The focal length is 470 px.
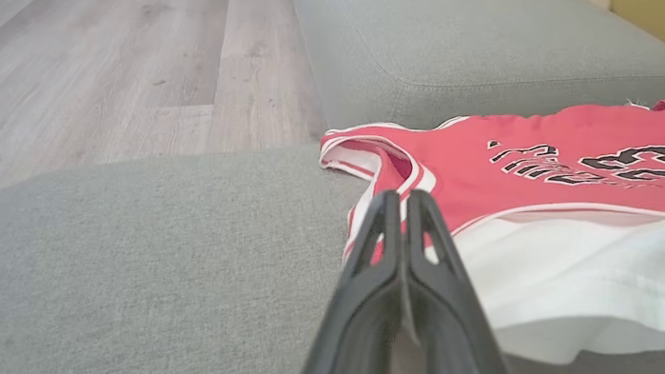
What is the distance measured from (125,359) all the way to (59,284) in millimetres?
76

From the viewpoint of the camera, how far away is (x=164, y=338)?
253 mm

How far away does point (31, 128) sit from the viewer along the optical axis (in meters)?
1.133

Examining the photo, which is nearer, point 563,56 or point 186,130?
point 563,56

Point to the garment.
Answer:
(647, 172)

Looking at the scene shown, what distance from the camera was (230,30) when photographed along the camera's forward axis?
1.650 metres

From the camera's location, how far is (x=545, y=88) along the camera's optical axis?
1.981 feet

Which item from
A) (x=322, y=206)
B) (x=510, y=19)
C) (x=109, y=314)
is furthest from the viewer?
(x=510, y=19)

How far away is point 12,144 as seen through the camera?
42.62 inches

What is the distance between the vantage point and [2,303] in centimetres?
28.1

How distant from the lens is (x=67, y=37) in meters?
1.581

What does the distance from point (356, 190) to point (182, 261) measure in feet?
0.408

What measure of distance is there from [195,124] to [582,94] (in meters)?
0.863

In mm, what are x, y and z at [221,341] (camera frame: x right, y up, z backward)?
(-55, -78, -248)

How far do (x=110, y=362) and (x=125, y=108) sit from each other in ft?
3.542

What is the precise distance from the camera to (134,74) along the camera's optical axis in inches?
53.57

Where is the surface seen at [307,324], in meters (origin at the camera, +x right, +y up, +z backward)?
(-0.012, -0.072, -0.251)

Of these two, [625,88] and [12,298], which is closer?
[12,298]
